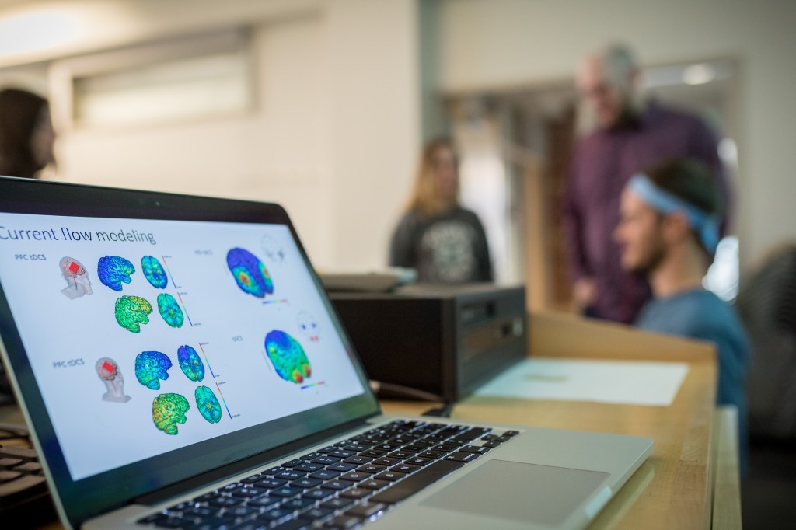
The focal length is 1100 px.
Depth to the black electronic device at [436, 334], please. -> 43.0 in.
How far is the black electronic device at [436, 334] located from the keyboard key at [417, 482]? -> Close to 13.3 in.
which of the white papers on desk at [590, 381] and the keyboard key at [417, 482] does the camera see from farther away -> The white papers on desk is more distant.
